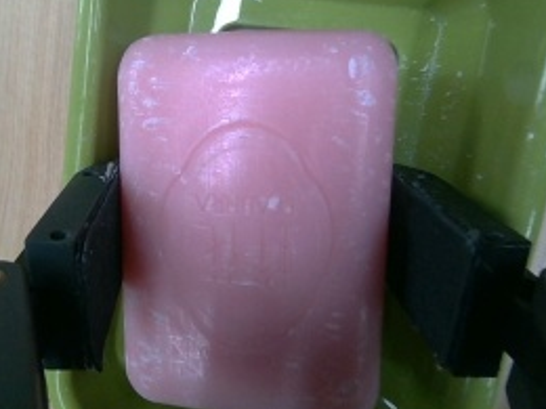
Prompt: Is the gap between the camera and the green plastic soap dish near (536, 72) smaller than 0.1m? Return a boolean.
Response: True

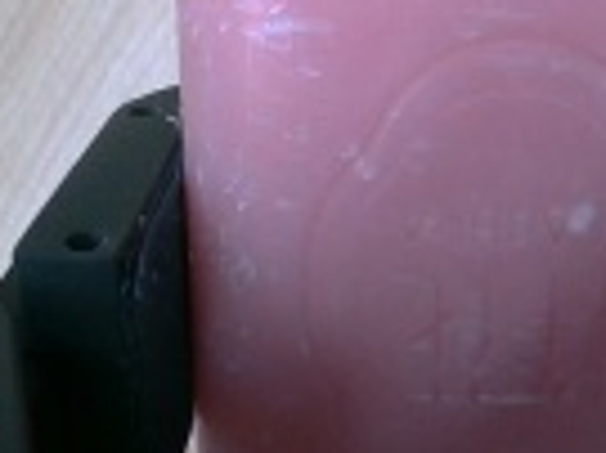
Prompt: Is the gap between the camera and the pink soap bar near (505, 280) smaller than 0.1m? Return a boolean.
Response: True

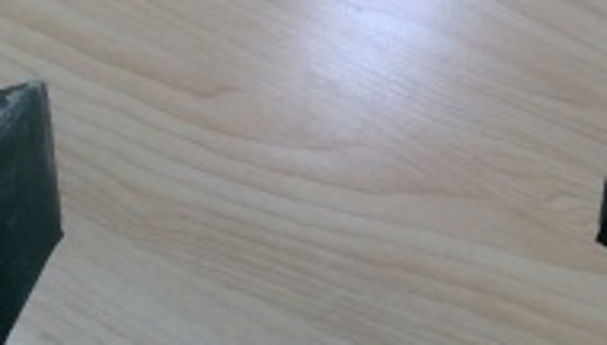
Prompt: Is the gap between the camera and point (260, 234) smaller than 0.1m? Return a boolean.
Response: False

